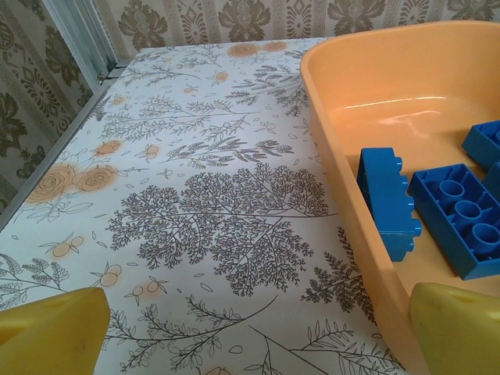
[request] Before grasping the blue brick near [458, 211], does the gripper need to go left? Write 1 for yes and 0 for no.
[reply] 0
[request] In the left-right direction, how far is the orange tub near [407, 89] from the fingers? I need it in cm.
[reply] right by 12.9
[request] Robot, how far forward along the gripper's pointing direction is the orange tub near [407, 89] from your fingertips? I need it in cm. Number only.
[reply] 19.9
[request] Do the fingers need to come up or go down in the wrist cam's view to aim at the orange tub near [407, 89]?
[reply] up
